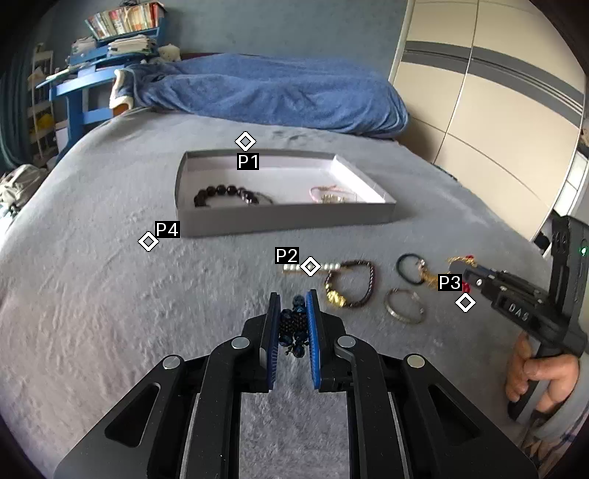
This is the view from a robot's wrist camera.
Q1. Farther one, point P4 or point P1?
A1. Point P1 is further away.

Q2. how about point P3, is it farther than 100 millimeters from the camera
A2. Yes.

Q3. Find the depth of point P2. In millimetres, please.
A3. 220 millimeters, roughly.

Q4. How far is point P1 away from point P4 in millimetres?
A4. About 394 millimeters apart.

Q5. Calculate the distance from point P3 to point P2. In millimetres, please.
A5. They're about 209 millimeters apart.

